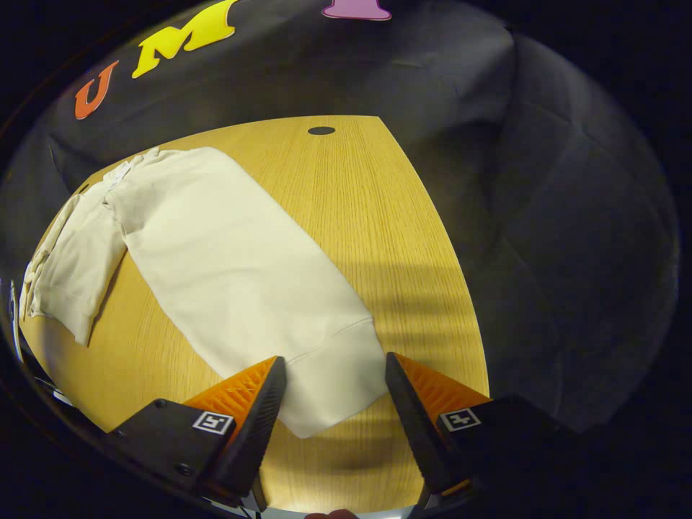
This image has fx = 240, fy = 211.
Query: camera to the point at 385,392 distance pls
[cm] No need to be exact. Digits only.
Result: 13
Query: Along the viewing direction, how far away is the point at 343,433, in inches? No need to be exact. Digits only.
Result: 4
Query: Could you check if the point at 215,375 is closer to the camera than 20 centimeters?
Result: Yes.
